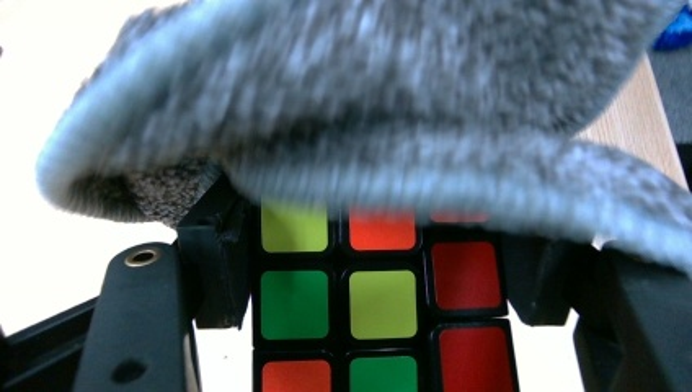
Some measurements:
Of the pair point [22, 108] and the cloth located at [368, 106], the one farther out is point [22, 108].
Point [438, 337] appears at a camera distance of 8.3 cm.
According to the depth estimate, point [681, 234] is 6.0 cm from the camera.
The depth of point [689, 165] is 24.9 cm.
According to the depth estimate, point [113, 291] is 6.0 cm from the camera.
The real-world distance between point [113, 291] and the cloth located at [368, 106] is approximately 5.6 cm.
